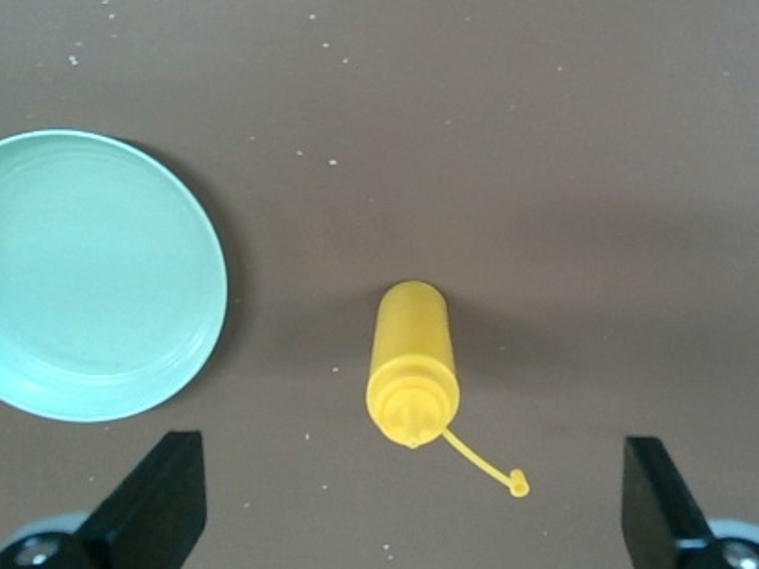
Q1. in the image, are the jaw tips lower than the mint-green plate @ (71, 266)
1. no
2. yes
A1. 2

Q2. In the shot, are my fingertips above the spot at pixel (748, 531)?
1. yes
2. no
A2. 1

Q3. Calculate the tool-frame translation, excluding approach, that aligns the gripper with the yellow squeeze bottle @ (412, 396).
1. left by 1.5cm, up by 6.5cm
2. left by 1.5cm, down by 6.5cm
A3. 2

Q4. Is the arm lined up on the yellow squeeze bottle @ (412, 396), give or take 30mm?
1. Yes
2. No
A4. 2

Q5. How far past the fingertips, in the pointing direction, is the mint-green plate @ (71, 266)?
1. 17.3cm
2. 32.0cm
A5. 2

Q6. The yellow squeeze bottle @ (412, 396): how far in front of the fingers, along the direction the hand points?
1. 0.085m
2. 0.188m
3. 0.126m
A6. 2

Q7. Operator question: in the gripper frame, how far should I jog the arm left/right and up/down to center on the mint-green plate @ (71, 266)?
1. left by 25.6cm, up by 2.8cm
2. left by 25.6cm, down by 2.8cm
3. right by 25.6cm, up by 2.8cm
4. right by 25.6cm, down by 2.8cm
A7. 2

